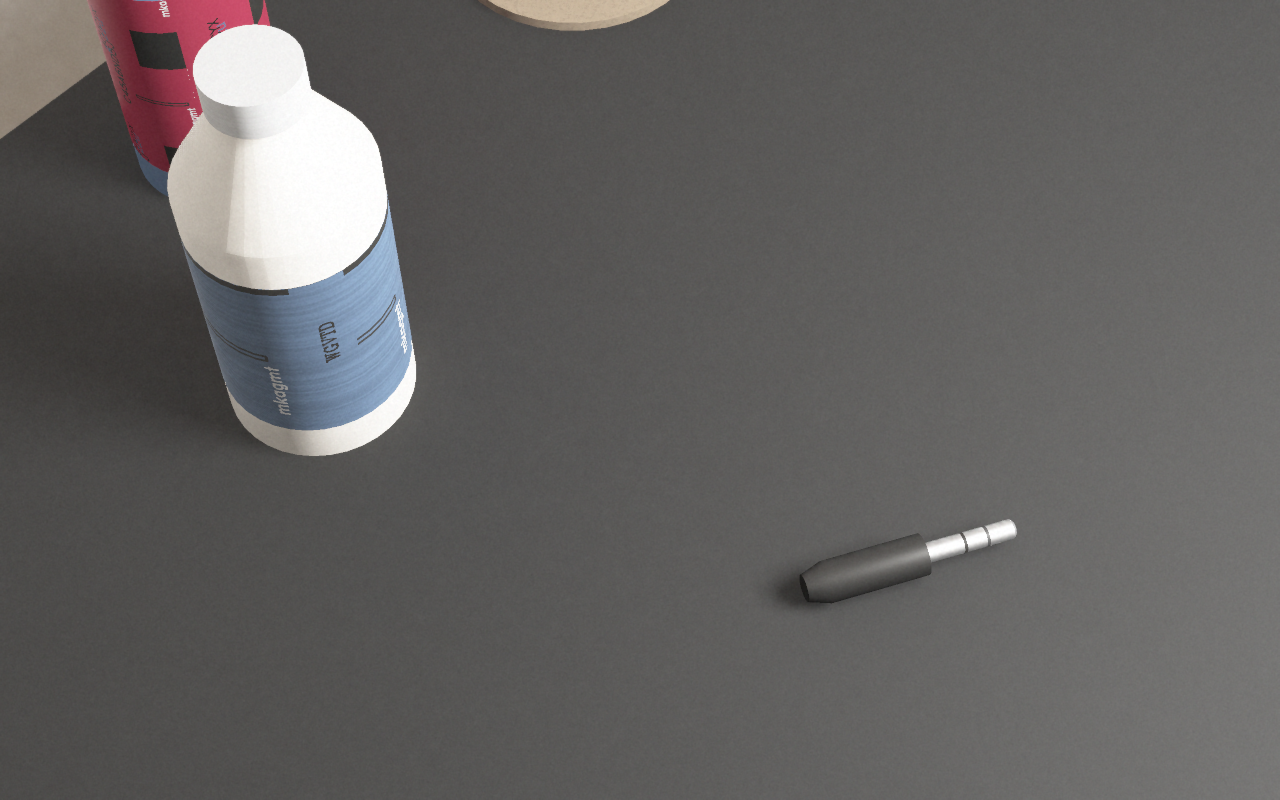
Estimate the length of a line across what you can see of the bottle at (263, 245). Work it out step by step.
Actual size ≈ 6.0 cm
Edge pixels: (188, 264), (390, 214)
Apparent size = sqrt((390 - 188)^2 + (264 - 214)^2) = 208 px
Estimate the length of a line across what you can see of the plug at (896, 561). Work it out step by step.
Actual size ≈ 7.0 cm
Edge pixels: (801, 589), (1015, 527)
Apparent size = sqrt((1015 - 801)^2 + (589 - 527)^2) = 223 px
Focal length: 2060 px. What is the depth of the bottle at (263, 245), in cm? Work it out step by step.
Depth = focal length * actual size / apparent size = 2060 * 6.0 / 208 = 59.4 cm
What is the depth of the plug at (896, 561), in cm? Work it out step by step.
Depth = focal length * actual size / apparent size = 2060 * 7.0 / 223 = 64.7 cm
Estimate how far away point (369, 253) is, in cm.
59.8
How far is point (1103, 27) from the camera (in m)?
0.76
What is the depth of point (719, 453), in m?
0.66
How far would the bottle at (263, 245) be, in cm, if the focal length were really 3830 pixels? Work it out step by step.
Depth = focal length * actual size / apparent size = 3830 * 6.0 / 208 = 110.5 cm
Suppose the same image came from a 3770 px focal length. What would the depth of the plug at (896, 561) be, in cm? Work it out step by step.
Depth = focal length * actual size / apparent size = 3770 * 7.0 / 223 = 118.3 cm
